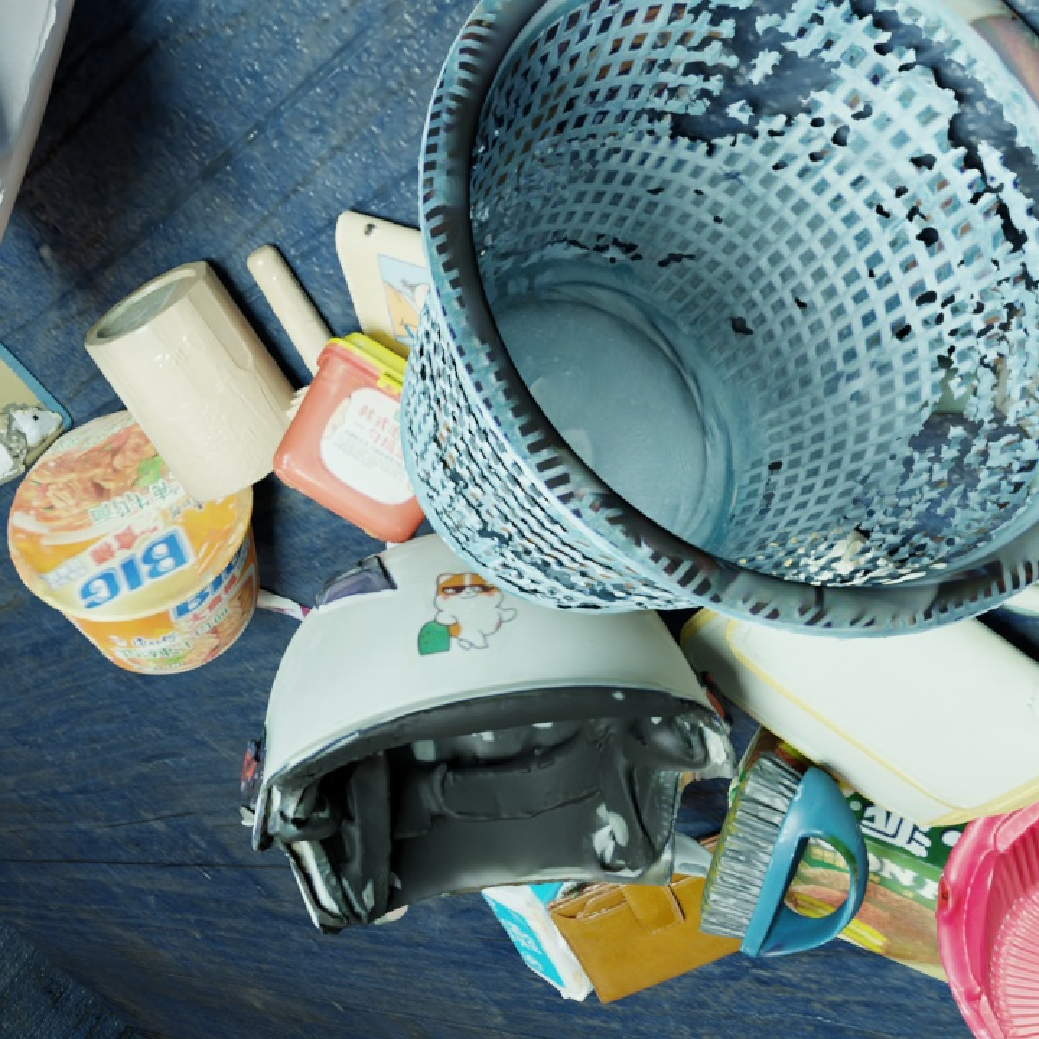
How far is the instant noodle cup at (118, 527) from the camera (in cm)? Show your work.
Opposite edges: (25, 475), (251, 618)
Physical span across the line of sight ≈ 17.0 cm
Span in the image = √((251 − 25)² + (618 − 475)²) = 267 px
Focal length ≈ 1320 px
Depth = focal length × physical span / span in the image = 1320 × 17.0 / 267 = 84.0 cm
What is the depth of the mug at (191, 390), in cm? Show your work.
Opposite edges: (141, 285), (272, 471)
Physical span across the line of sight ≈ 12.2 cm
Span in the image = √((272 − 141)² + (471 − 285)²) = 228 px
Depth = focal length × physical span / span in the image = 1320 × 12.2 / 228 = 70.6 cm
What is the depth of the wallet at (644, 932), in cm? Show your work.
Opposite edges: (564, 940), (704, 881)
Physical span across the line of sight ≈ 9.9 cm
Span in the image = √((704 − 564)² + (940 − 881)²) = 152 px
Depth = focal length × physical span / span in the image = 1320 × 9.9 / 152 = 86.0 cm
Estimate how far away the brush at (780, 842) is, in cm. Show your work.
Opposite edges: (773, 752), (773, 956)
Physical span across the line of sight ≈ 10.2 cm
Span in the image = 956 − 752 = 204 px
Depth = focal length × physical span / span in the image = 1320 × 10.2 / 204 = 66.0 cm
